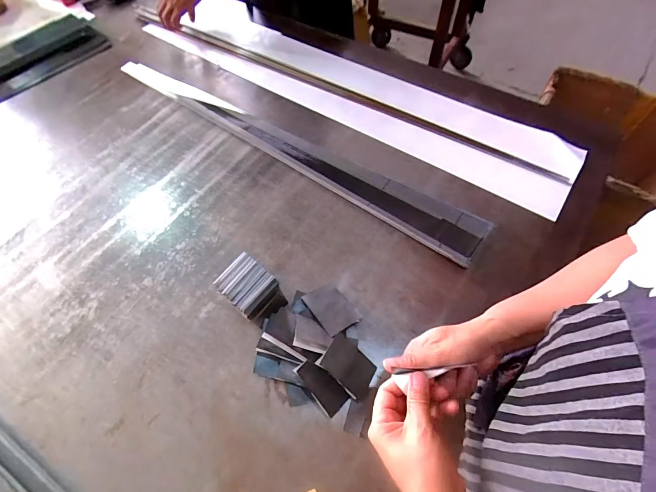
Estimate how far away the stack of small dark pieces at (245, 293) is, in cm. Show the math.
Endpoints: (228, 266), (275, 312)
Actual size ≈ 10.3 cm
Apparent size = sqrt((275 - 228)^2 + (312 - 266)^2) = 66 px
Focal length ≈ 330 px
Distance = focal length * actual size / apparent size = 330 * 10.3 / 66 = 51.5 cm
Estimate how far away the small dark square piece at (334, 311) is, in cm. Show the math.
Endpoints: (317, 288), (347, 328)
Actual size ≈ 8.0 cm
Apparent size = sqrt((347 - 317)^2 + (328 - 288)^2) = 50 px
Distance = focal length * actual size / apparent size = 330 * 8.0 / 50 = 52.8 cm
